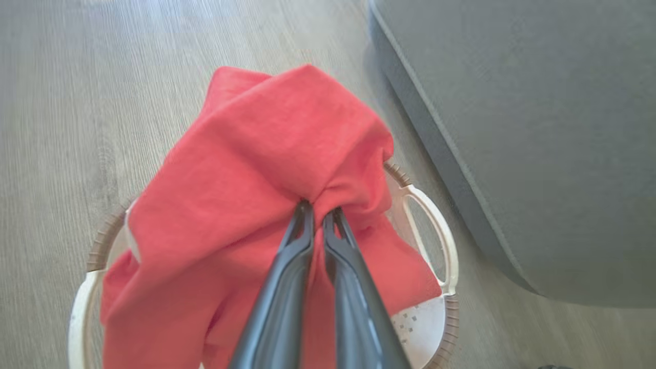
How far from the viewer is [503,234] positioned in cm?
31.5

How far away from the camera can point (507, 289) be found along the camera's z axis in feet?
1.41

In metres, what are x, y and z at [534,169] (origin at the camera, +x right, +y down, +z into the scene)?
(0.218, -0.009, 0.258)

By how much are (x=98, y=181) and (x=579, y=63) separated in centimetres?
55.0

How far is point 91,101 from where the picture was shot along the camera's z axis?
0.36 m

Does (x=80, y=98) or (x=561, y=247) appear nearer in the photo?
(x=561, y=247)

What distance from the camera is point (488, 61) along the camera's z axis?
267mm

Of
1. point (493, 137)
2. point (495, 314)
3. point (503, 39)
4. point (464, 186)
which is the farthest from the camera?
point (495, 314)

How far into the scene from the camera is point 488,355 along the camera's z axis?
38.5cm

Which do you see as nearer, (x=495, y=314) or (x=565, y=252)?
(x=565, y=252)

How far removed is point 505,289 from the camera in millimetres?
430

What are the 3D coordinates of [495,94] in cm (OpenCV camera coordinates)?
(18.5, -9.1, 27.0)

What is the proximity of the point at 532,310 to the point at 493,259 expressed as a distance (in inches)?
7.58

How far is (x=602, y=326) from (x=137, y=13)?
105.6 centimetres

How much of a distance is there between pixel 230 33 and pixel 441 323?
543mm

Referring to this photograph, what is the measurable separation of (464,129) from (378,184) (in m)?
0.26

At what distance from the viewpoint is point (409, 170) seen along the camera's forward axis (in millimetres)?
454

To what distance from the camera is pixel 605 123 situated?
0.20 meters

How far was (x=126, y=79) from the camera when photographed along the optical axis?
38.4 centimetres

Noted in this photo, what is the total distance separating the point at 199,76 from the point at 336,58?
0.833ft

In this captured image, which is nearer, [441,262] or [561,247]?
[561,247]

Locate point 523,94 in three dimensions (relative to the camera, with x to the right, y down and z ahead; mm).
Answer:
(198, -84, 247)

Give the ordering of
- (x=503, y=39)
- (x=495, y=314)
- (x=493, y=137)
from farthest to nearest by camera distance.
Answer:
1. (x=495, y=314)
2. (x=493, y=137)
3. (x=503, y=39)
